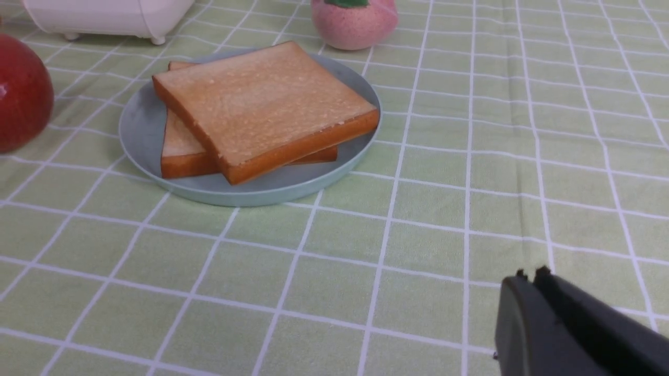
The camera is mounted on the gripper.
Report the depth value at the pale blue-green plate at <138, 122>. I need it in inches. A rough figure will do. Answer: Approximately 14 in
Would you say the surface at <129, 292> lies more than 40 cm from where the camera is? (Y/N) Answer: N
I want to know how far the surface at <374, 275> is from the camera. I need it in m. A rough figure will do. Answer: Approximately 0.27 m
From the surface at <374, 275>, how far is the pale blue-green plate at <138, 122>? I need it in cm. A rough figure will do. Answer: Approximately 21 cm
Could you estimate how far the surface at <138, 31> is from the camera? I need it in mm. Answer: Approximately 433 mm
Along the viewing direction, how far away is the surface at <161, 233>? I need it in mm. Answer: Approximately 287 mm
